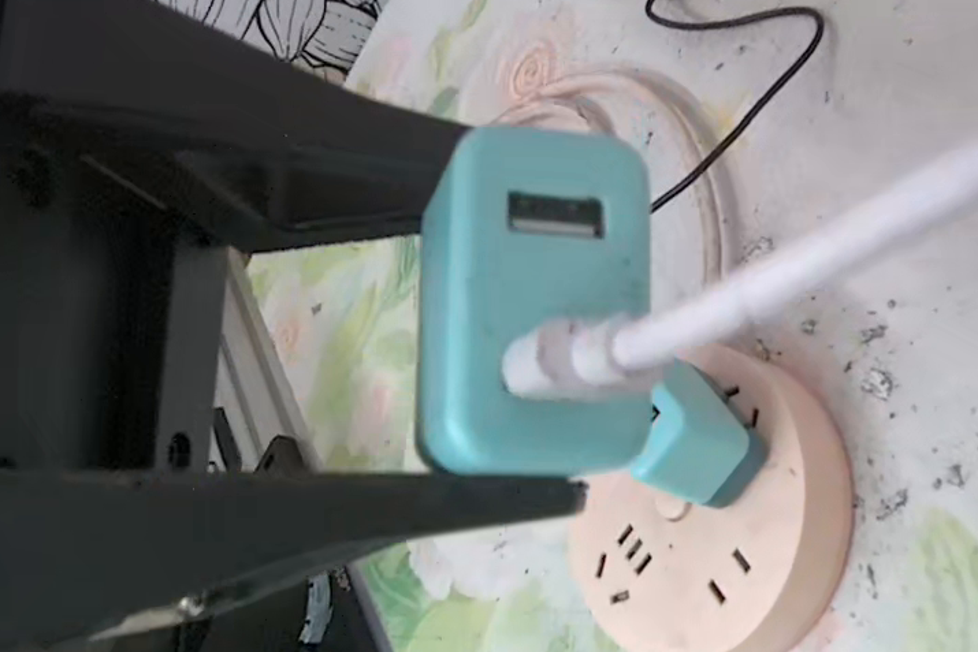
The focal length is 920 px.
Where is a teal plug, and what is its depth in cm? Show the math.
Pixel: (698, 459)
Endpoints: (660, 490), (727, 401)
Size in pixels = sqrt((727 - 660)**2 + (490 - 401)**2) = 111 px
Actual size ~ 3.1 cm
Depth = focal length * actual size / size in pixels = 920 * 3.1 / 111 = 25.7 cm
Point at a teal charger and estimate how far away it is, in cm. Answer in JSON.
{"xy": [535, 226], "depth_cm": 11.3}
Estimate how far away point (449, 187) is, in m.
0.11
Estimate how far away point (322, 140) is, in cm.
13.0
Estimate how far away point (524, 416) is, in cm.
10.9
